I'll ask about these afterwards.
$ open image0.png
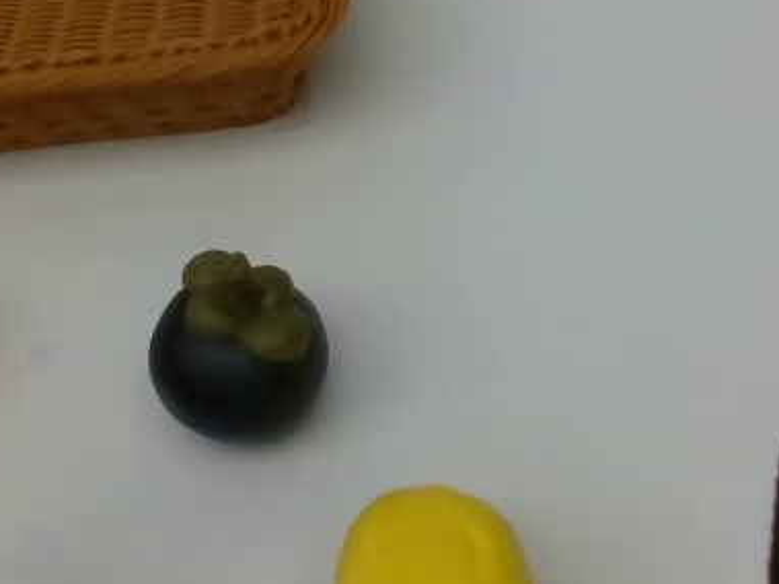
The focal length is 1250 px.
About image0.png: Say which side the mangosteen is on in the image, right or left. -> Left.
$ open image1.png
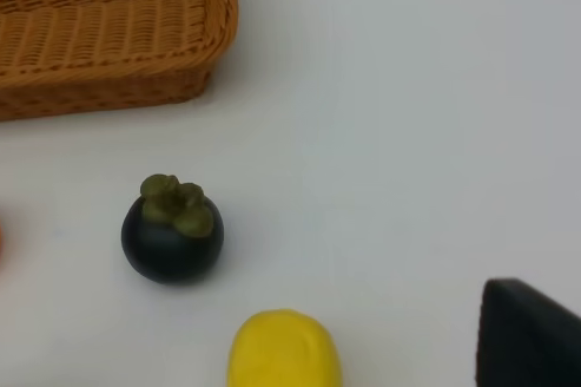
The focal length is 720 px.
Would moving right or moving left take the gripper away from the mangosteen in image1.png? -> Right.
